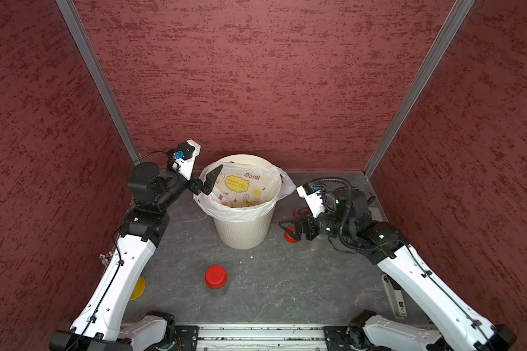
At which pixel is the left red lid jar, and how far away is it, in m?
(216, 276), 0.758 m
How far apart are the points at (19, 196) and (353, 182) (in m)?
1.275
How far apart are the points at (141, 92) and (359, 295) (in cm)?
113.1
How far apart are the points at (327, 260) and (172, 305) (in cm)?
60.3
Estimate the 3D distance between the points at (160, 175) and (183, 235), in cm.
54.4
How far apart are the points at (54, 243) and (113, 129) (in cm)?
52.7
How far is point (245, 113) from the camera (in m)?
1.002
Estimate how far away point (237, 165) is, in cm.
88.9
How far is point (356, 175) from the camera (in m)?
1.225
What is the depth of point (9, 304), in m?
0.562
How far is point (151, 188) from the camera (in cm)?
48.9
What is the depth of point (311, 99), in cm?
95.2
